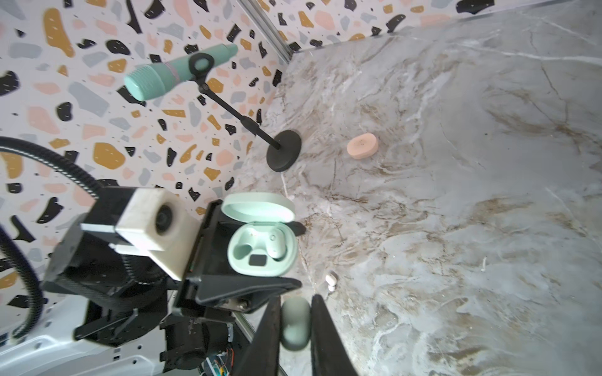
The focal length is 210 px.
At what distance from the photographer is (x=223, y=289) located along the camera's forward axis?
0.164 meters

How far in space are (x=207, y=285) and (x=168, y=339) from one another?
31.6cm

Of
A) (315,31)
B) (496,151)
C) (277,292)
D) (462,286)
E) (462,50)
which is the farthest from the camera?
(315,31)

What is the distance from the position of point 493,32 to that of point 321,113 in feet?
1.123

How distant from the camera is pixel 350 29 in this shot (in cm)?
57.2

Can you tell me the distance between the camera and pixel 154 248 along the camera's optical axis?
13.8 centimetres

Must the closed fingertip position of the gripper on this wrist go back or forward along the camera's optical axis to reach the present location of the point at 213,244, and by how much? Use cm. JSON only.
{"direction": "forward", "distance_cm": 9.5}

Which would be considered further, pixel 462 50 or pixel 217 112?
pixel 217 112

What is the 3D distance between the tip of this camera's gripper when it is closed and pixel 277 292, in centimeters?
8.5

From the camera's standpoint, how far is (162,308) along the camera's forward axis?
0.816ft

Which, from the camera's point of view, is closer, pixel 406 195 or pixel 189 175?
pixel 406 195

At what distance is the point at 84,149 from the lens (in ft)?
1.585

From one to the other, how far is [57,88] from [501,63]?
838 millimetres

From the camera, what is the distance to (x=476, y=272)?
10.99 inches

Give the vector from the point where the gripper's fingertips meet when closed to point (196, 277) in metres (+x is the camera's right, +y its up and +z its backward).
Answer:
(-0.083, -0.021, -0.082)

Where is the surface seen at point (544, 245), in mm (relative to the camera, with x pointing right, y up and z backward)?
(298, -67, -252)

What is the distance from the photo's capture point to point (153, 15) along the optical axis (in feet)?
1.667

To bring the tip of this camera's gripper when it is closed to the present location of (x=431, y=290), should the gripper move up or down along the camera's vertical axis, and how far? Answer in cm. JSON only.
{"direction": "down", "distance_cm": 9.0}

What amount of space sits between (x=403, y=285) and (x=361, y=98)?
373 millimetres

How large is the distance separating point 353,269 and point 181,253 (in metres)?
0.292

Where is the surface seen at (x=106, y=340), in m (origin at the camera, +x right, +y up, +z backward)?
(-0.210, -0.160, -0.232)

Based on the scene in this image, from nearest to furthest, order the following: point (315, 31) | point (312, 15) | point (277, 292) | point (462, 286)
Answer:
1. point (277, 292)
2. point (462, 286)
3. point (312, 15)
4. point (315, 31)

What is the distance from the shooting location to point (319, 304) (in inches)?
3.35

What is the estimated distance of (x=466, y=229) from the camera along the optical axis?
30.0 cm

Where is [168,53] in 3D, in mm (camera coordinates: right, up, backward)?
(-333, 323, -546)

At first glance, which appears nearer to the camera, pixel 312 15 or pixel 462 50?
pixel 462 50

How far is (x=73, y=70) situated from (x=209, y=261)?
55.8 centimetres
